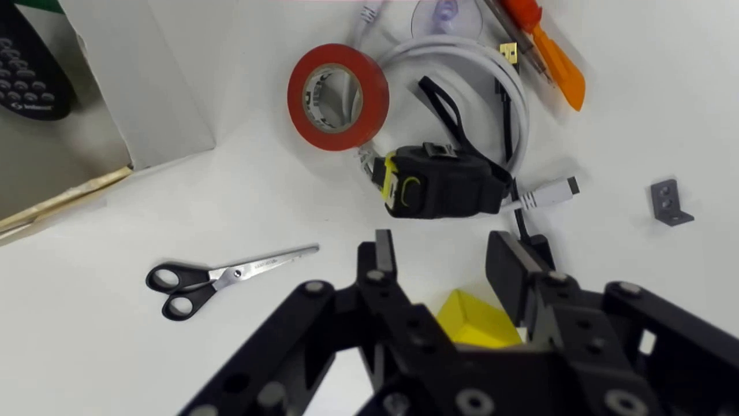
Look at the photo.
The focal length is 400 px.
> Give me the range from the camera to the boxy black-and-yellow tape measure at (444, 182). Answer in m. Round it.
0.22 meters.
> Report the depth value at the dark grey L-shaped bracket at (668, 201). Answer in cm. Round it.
28 centimeters.
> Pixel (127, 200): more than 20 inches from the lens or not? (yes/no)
No.
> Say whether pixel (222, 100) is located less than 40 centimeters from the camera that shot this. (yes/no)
Yes.
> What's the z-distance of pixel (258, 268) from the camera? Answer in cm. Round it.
32 centimeters.
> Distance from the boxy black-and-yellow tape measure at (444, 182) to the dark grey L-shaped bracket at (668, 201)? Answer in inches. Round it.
7 inches.
